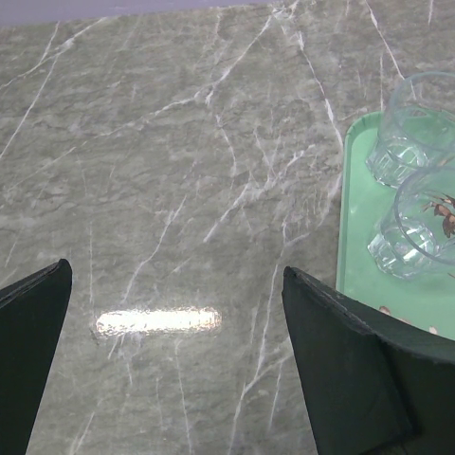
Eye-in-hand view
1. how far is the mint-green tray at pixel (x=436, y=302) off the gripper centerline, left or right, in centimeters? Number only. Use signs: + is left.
-23.7
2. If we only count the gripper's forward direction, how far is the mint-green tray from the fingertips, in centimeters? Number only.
8.9
